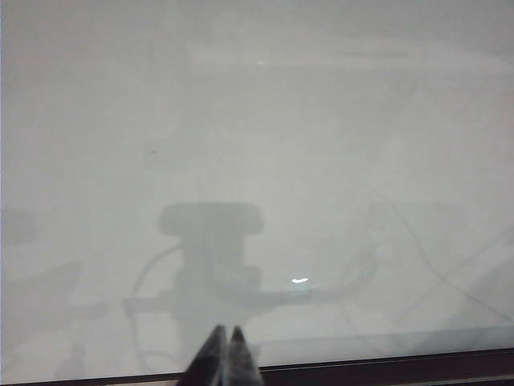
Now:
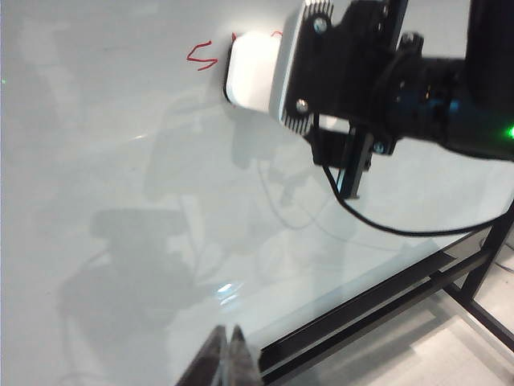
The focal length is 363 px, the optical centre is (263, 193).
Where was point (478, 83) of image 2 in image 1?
moved
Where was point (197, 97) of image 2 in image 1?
out of view
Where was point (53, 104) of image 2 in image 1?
out of view
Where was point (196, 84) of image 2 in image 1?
out of view
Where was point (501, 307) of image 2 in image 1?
out of view
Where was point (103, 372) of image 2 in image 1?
[176, 290]
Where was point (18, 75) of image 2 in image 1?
out of view
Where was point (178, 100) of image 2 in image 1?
out of view
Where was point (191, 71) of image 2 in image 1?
out of view
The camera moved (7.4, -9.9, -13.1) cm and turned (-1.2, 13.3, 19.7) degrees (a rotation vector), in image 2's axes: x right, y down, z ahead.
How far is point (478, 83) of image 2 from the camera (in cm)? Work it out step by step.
Match in image 1: it moved, so can't triangulate
Depth by eye ≈ 21.1 cm
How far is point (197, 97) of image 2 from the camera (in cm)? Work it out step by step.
Match in image 1: out of view, so can't triangulate
Depth by eye ≈ 31.4 cm
